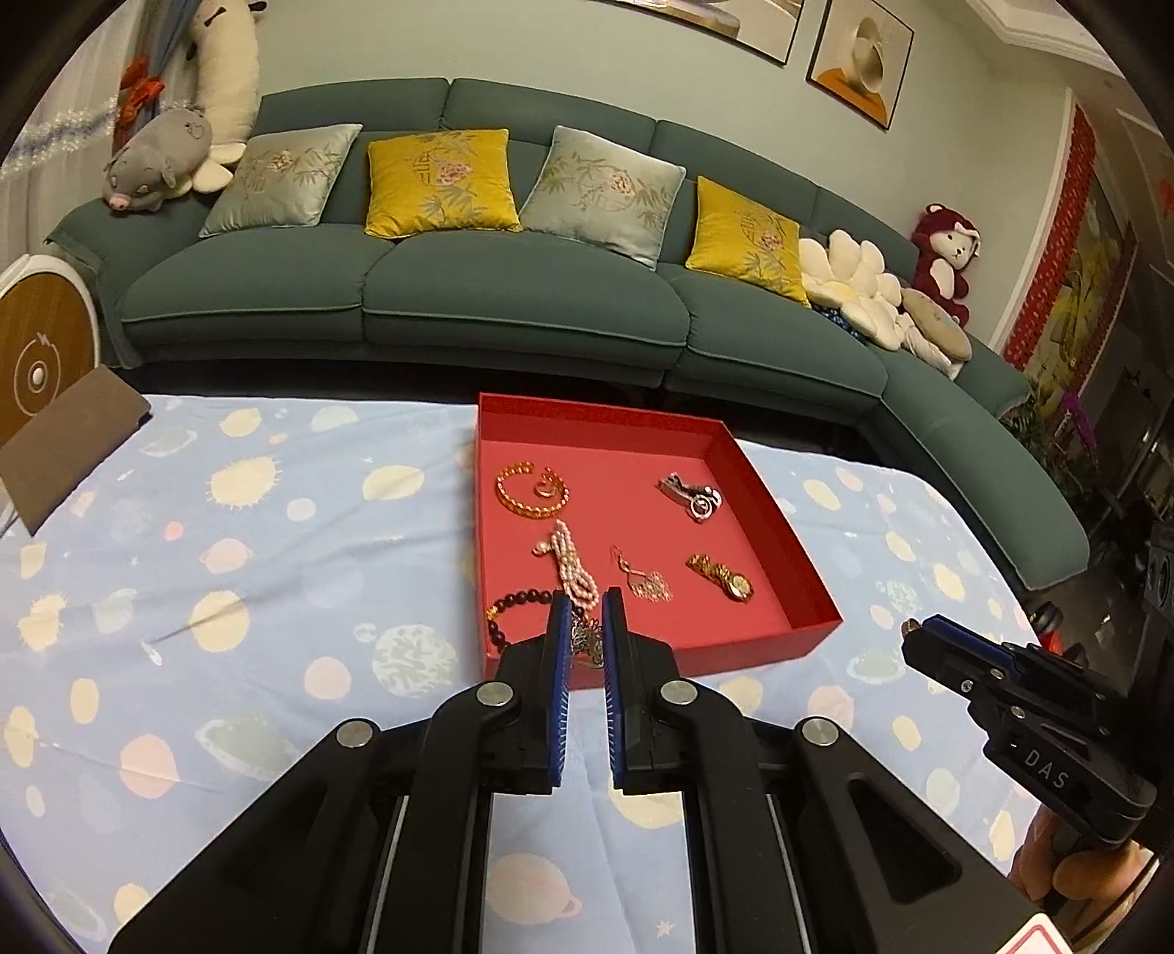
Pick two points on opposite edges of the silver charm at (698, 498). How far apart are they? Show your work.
Actual size ≈ 5.3 cm
Opposite edges: (670, 474), (714, 512)
Size in pixels = √((714 − 670)² + (512 − 474)²) = 58 px
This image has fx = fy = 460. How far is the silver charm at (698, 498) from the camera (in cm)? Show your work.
Distance from the camera = focal length × actual size / size in pixels = 460 × 5.3 / 58 = 42.0 cm
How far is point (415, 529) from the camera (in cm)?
30.9
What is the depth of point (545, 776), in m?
0.067
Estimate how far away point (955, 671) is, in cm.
12.8
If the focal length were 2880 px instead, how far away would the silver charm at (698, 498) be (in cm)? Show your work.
Distance from the camera = focal length × actual size / size in pixels = 2880 × 5.3 / 58 = 263.2 cm
